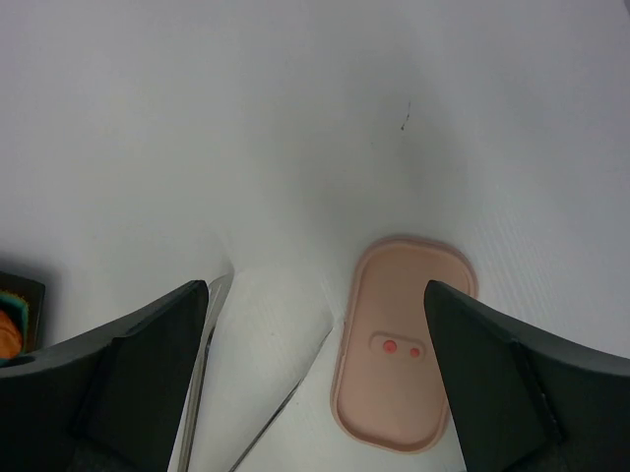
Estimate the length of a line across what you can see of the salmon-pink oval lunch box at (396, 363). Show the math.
True size ≈ 18.8 cm
Edges: (377, 446), (425, 241)
Size in pixels = √((425 − 377)² + (446 − 241)²) = 211 px
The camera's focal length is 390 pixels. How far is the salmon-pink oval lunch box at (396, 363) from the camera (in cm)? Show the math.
Distance from the camera = focal length × true size / size in pixels = 390 × 18.8 / 211 = 34.7 cm
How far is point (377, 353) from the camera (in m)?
0.337
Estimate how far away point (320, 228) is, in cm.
34.0
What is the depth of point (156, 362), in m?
0.105
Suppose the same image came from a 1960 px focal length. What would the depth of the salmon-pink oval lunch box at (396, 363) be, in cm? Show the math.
Distance from the camera = focal length × true size / size in pixels = 1960 × 18.8 / 211 = 174.6 cm
